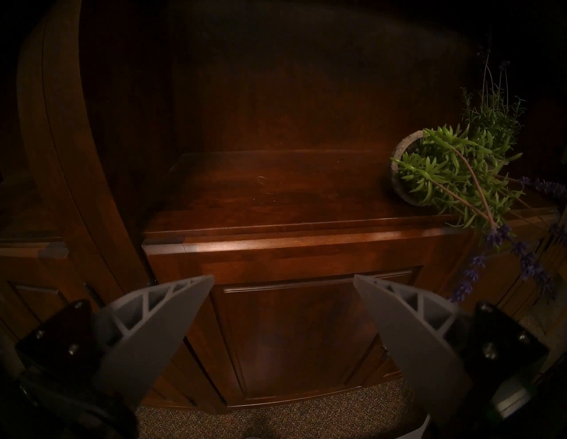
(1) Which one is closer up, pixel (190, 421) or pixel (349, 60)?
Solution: Pixel (349, 60).
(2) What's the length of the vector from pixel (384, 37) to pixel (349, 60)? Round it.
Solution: 9 centimeters.
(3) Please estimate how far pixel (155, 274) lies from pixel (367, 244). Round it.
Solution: 24 centimeters.
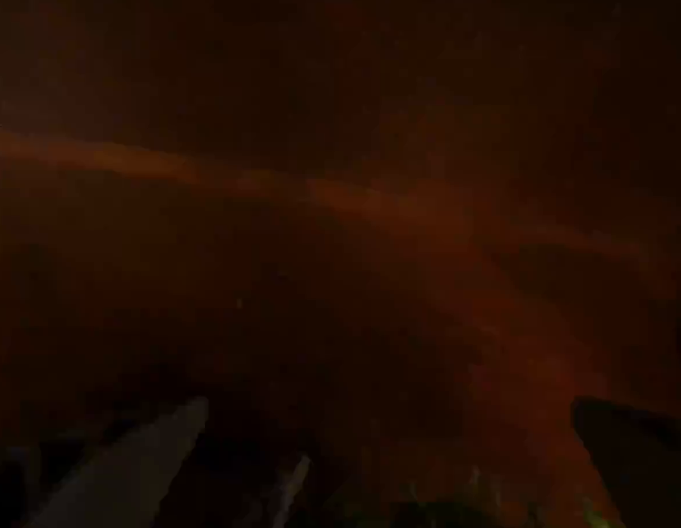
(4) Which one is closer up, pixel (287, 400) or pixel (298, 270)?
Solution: Pixel (287, 400).
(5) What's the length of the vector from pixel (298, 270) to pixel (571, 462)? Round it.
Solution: 16 centimeters.
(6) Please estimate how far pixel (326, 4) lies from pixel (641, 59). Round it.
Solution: 16 centimeters.
